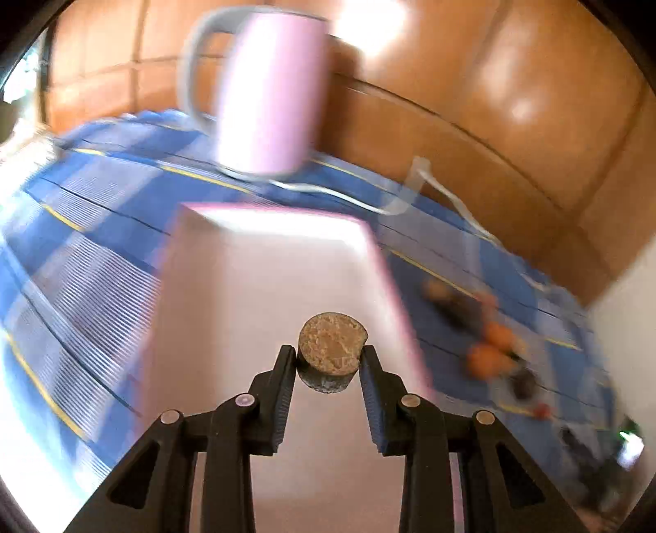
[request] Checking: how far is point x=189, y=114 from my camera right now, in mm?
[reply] The depth is 217 mm.
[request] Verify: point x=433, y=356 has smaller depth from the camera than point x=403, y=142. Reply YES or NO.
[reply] YES
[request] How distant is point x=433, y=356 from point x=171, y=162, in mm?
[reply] The distance is about 434 mm.
